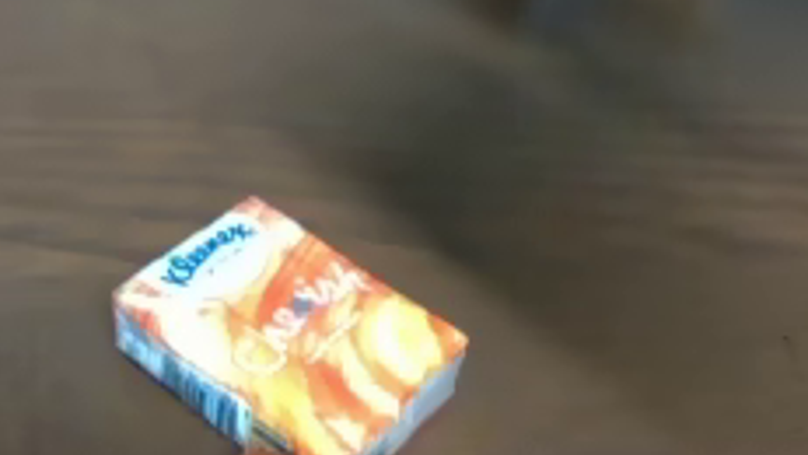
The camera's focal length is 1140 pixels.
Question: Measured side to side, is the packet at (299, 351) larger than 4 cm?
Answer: yes

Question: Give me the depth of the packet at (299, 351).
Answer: about 27.8 cm

